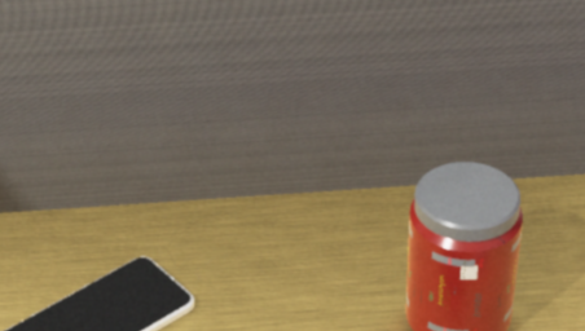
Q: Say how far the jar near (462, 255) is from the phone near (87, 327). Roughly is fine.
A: 12 inches
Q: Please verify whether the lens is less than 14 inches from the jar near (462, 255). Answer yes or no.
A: no
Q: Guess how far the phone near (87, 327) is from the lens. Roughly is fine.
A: 38 inches
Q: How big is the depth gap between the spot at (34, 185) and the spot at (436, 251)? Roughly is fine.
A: 17 inches
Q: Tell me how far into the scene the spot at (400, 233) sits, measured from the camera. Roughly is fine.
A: 42 inches
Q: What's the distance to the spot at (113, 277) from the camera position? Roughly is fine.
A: 40 inches
